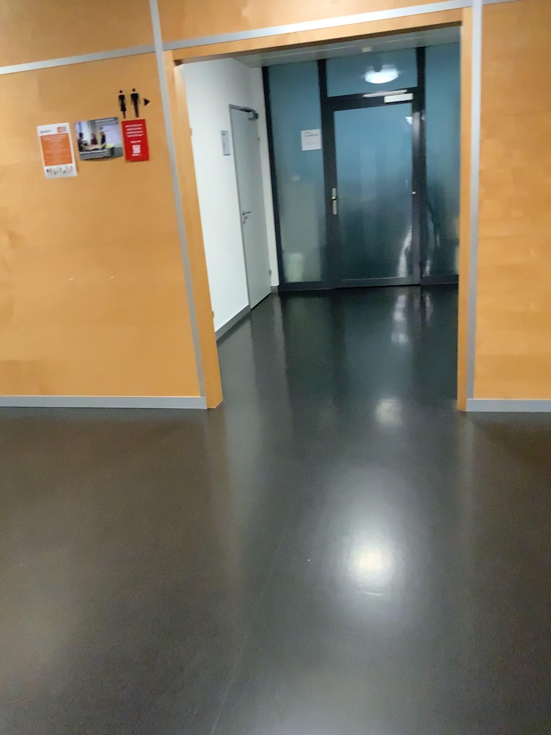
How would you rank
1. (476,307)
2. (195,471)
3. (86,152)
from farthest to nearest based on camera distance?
(86,152)
(476,307)
(195,471)

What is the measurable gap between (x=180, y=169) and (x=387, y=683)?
279 centimetres

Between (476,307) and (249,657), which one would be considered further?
(476,307)

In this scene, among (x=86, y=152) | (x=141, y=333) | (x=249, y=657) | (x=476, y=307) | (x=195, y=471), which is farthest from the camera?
(x=141, y=333)

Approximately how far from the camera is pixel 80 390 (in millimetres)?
4055

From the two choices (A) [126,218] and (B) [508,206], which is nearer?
(B) [508,206]

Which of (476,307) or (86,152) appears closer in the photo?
(476,307)

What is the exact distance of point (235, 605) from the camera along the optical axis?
6.76ft

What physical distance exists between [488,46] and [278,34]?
1035 mm

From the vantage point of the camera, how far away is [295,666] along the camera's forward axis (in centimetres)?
178

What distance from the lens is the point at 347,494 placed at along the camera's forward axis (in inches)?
107

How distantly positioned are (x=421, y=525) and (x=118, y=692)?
1.27 meters

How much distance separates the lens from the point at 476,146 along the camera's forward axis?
3.06m

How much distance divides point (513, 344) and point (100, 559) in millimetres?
2372

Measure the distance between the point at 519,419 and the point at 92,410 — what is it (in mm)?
2619

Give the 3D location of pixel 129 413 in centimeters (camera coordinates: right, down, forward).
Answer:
(-93, 35, 388)

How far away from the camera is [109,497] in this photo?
9.41ft

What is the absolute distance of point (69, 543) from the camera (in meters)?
2.52

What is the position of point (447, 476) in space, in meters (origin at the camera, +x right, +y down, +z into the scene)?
(0.80, 0.54, 2.78)

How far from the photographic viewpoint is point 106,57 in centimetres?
335

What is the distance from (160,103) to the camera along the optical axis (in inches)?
132

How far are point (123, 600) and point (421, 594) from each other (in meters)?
1.03

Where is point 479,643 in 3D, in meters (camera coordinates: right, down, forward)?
(0.61, 0.85, 1.81)
